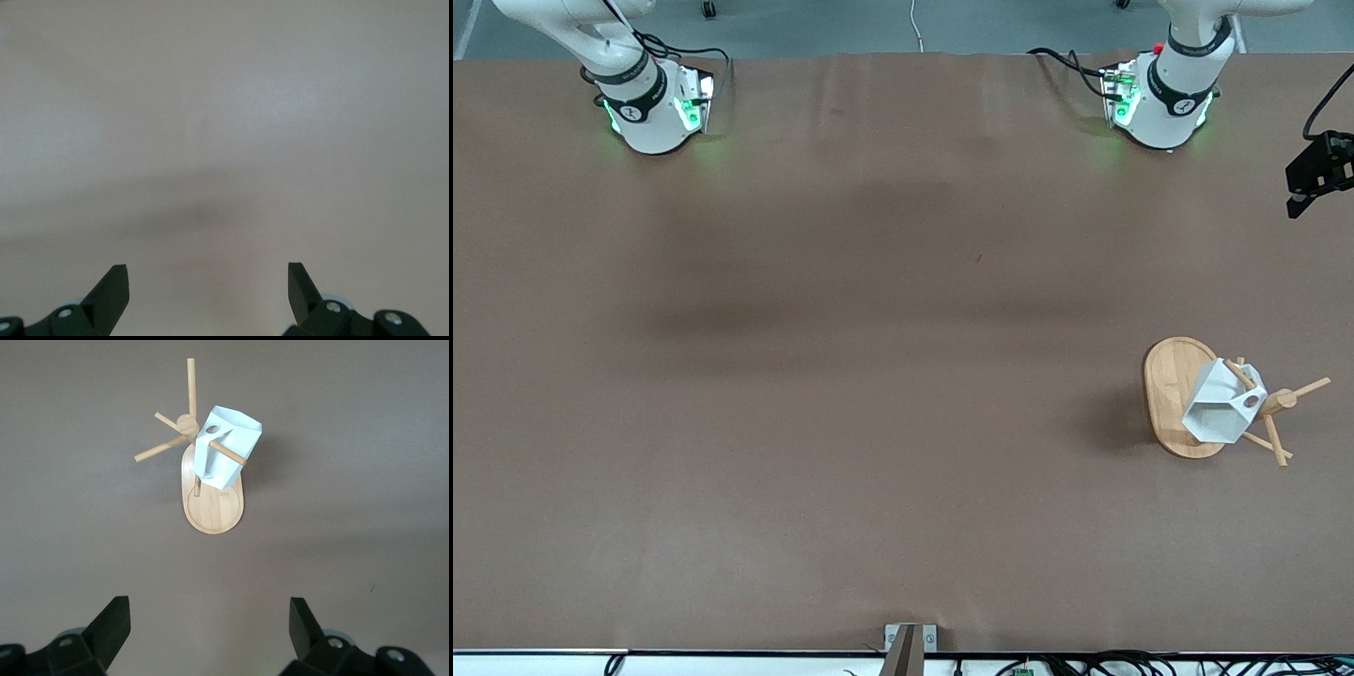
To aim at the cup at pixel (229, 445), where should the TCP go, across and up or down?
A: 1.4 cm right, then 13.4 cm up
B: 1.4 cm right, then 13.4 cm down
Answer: A
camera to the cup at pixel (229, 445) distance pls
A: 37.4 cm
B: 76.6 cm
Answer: A
